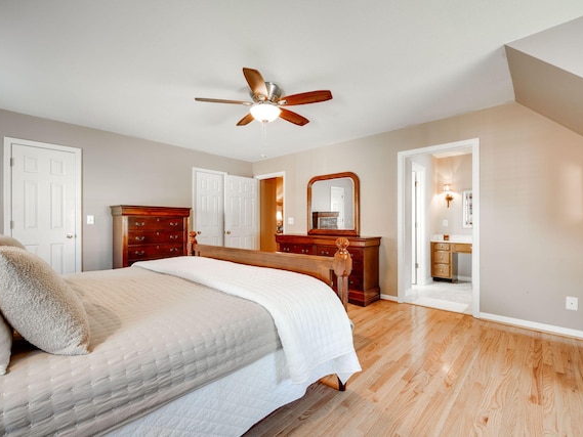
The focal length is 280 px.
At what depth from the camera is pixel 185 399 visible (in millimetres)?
1068

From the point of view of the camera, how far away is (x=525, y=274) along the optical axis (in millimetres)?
2991

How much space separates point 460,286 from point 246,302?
4695mm

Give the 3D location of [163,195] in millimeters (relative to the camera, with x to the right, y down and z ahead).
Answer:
(-2061, -362, 4437)

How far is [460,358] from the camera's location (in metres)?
2.31

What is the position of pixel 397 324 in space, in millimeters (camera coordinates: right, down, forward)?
(1124, 1141, 3043)

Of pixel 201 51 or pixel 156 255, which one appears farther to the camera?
pixel 156 255

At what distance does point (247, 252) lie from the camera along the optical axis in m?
2.43

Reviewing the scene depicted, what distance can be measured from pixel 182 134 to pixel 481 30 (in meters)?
3.58

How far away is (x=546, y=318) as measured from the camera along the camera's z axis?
9.44 feet

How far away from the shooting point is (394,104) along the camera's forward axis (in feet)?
10.2

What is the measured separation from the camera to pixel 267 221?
21.5 feet

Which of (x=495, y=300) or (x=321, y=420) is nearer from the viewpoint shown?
(x=321, y=420)

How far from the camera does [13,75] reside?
2393mm

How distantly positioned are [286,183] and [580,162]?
3.80m

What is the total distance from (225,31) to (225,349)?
1.98 meters

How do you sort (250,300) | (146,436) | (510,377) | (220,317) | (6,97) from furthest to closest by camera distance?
(6,97) > (510,377) > (250,300) > (220,317) > (146,436)

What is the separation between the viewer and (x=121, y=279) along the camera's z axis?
202 centimetres

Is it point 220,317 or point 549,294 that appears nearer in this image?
point 220,317

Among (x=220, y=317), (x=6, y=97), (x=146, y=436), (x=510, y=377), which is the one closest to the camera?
(x=146, y=436)

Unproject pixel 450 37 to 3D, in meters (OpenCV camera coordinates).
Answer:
(1.11, -1.27, 2.00)

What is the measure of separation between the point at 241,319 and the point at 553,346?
2.92 meters

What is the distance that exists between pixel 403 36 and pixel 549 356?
2.77 m
